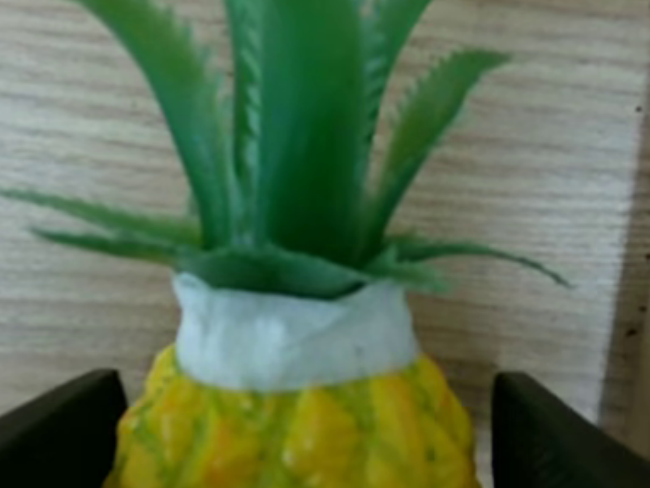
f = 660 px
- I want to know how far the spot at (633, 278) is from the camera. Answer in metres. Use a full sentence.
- The scene depth at the spot at (633, 278) is 0.122 m.
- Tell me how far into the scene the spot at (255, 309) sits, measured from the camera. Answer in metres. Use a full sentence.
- From where the picture was taken, the spot at (255, 309) is about 0.081 m away.
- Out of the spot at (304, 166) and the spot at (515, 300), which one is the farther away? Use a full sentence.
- As for the spot at (304, 166) and the spot at (515, 300), the farther away is the spot at (515, 300).
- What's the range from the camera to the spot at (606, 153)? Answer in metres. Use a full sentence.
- The distance between the lens and the spot at (606, 153) is 0.120 m.
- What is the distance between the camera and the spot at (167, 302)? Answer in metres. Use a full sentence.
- In this image, the depth of the spot at (167, 302) is roughly 0.132 m.
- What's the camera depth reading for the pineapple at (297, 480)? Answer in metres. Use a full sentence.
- The pineapple at (297, 480) appears at a camera distance of 0.075 m.
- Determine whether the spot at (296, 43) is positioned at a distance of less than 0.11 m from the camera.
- yes
